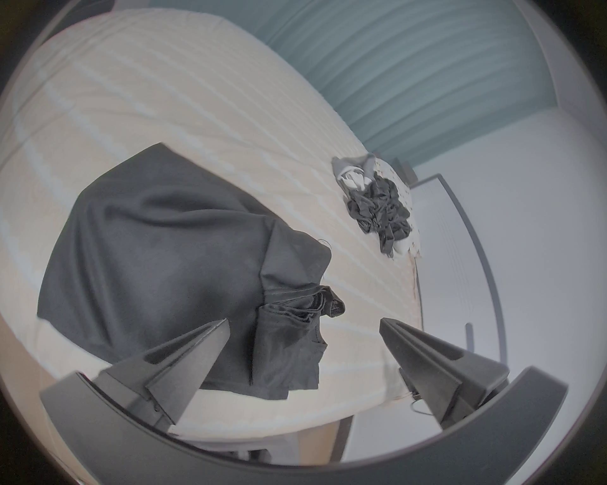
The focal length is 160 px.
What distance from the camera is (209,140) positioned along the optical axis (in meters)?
0.192

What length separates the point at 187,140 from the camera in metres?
0.167

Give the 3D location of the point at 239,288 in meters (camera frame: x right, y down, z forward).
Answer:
(-0.063, 0.047, 0.156)

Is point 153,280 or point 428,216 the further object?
point 428,216

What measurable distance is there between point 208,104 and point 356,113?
4.649 ft

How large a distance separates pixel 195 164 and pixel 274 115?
28.3 centimetres

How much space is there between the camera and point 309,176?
0.348 metres

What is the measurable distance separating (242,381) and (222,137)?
31.5 cm

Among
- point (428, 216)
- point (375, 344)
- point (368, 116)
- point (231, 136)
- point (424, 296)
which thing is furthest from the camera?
point (368, 116)

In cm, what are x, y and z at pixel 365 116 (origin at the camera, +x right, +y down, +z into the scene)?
(54.5, -108.7, 114.0)

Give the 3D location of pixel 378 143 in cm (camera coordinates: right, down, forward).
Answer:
(73.2, -94.6, 134.2)

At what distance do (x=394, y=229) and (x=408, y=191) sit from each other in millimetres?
932

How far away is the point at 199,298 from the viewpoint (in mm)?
126

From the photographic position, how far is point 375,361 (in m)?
0.323

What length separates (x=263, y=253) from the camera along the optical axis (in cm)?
19.0

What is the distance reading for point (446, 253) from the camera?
31.25 inches

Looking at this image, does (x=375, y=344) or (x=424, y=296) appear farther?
(x=424, y=296)

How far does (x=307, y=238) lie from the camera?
0.252 meters

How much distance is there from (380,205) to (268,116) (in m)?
0.378

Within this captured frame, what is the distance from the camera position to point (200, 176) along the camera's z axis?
0.162 meters

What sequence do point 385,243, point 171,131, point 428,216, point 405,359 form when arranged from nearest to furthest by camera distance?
point 405,359, point 171,131, point 385,243, point 428,216

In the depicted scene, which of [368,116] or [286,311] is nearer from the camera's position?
[286,311]

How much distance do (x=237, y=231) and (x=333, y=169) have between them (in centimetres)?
39.5
